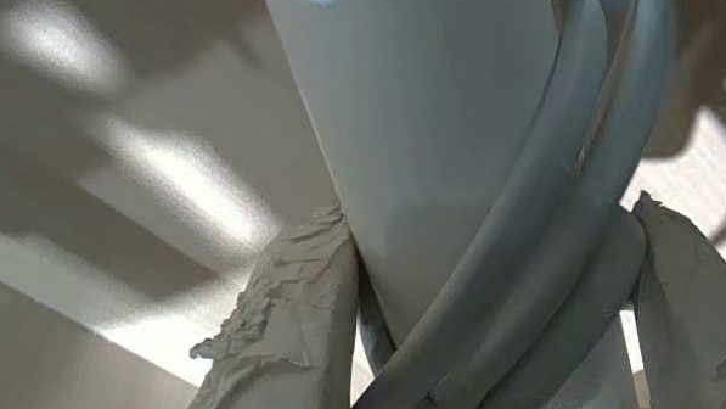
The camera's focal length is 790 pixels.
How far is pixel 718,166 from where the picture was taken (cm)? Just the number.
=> 19.8
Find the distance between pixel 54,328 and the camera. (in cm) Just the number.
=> 24.0
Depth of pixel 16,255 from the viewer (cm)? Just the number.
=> 22.8
